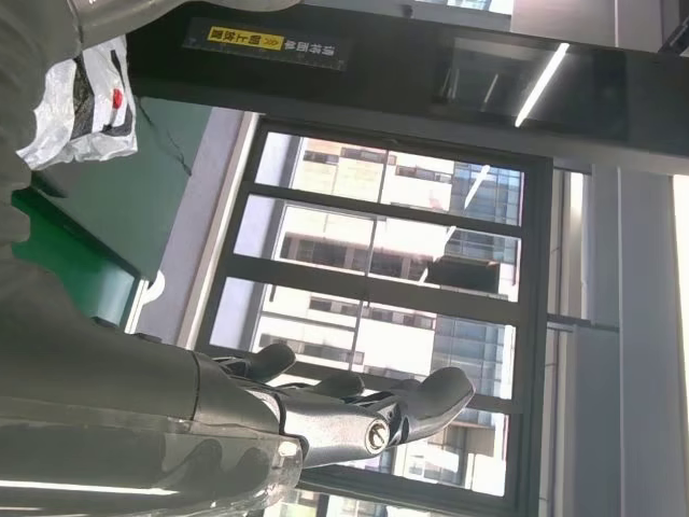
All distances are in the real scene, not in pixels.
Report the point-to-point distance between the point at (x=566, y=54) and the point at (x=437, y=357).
about 274.9 cm
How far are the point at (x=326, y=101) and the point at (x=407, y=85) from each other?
about 10.0 cm
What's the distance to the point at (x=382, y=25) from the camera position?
about 59.4 cm
